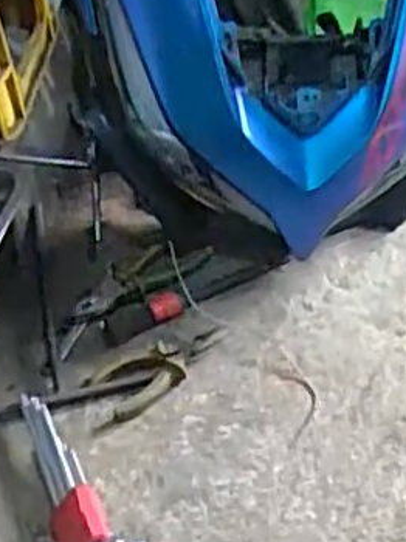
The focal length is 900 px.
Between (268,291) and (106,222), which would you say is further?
(106,222)

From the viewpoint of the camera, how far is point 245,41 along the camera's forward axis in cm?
88.6

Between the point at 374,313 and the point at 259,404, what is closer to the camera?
the point at 259,404

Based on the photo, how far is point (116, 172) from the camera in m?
1.012

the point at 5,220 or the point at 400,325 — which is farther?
the point at 400,325

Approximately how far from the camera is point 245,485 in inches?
30.56

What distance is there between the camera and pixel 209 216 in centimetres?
99.6

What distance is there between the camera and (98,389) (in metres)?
0.865

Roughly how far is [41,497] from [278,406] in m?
0.230

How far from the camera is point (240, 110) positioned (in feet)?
2.940

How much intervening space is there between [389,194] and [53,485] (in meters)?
0.469

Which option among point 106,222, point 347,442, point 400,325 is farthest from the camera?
point 106,222

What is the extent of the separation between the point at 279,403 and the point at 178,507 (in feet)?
0.463

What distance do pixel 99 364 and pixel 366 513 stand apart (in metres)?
0.300

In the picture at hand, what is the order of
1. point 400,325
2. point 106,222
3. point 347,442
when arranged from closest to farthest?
point 347,442
point 400,325
point 106,222

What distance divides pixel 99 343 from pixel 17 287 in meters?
0.103

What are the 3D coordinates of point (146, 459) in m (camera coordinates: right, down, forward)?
(-0.052, 0.172, 0.813)

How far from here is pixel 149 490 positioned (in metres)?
0.784

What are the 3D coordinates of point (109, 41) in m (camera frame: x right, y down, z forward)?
(-0.128, -0.315, 1.271)

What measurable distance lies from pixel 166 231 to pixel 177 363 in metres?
0.205

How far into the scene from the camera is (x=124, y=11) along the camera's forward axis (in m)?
1.196

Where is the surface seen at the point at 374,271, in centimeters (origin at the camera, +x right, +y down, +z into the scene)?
(18.6, 0.1, 97.0)

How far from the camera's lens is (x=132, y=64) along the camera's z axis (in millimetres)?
1296
